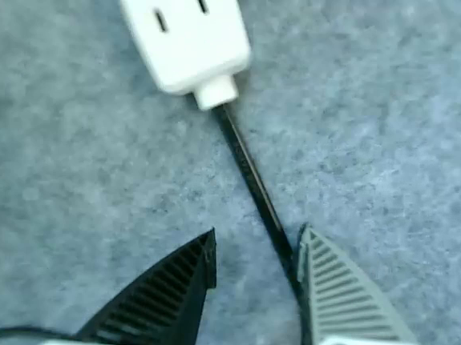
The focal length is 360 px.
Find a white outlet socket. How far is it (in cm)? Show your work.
Pixel: (189, 44)
Opposite edges: (140, 55), (250, 55)
Span in the image = 250 - 140 = 110 px
True span ≈ 2.9 cm
Depth = focal length × true span / span in the image = 360 × 2.9 / 110 = 9.5 cm
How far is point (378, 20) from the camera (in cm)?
10.6
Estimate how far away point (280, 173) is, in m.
0.12
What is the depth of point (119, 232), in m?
0.13
